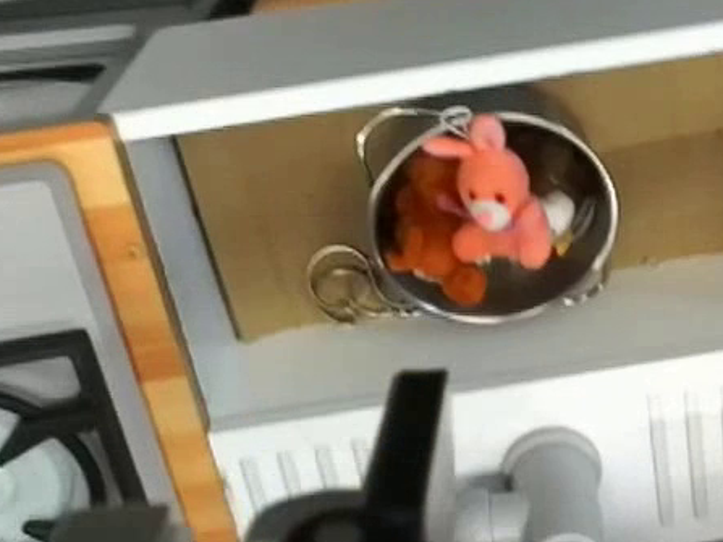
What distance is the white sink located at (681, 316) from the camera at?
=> 23.5 inches.
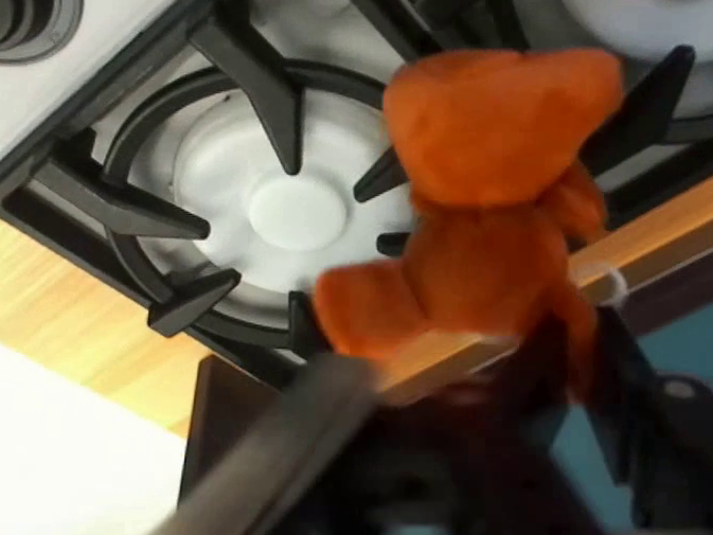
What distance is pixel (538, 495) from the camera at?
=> 3.7 inches.
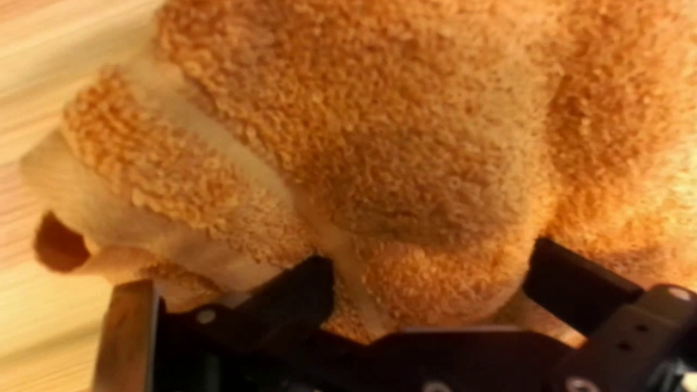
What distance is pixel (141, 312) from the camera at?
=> 3.8 inches.
